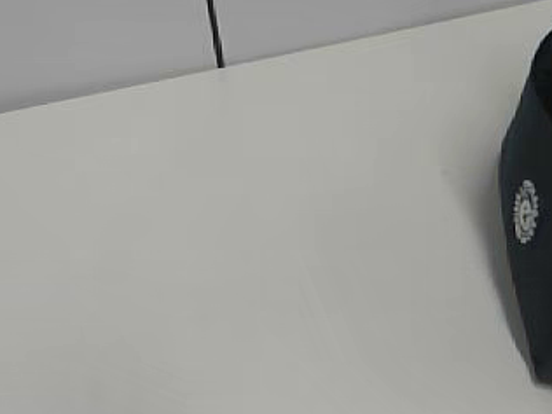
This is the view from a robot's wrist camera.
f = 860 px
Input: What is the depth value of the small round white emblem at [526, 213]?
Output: 44.9 centimeters from the camera.
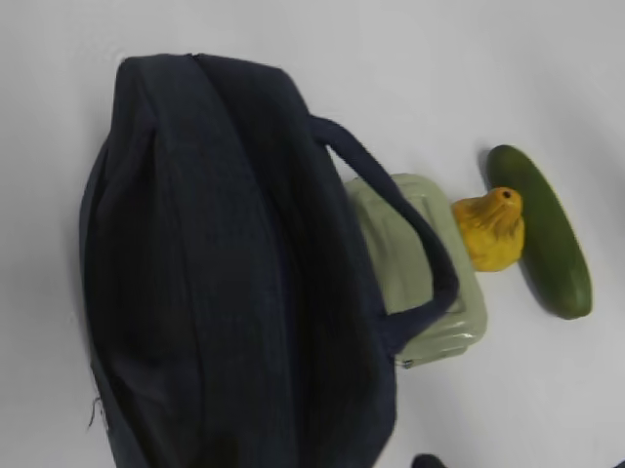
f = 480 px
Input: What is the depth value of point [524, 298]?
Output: 45.6 centimeters from the camera.
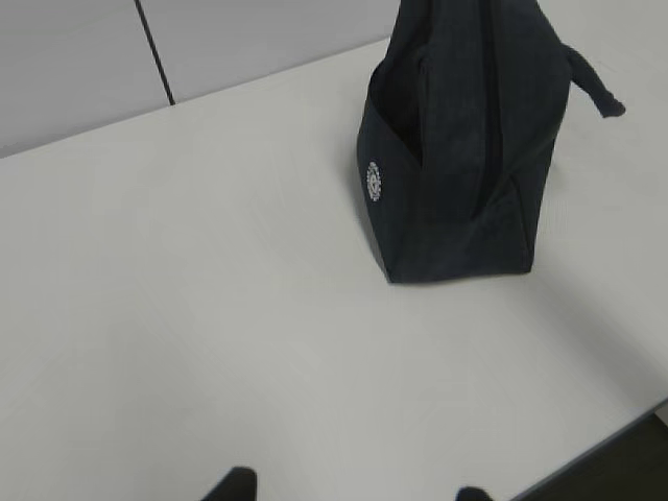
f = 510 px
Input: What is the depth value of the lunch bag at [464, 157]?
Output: 35.6 centimeters from the camera.
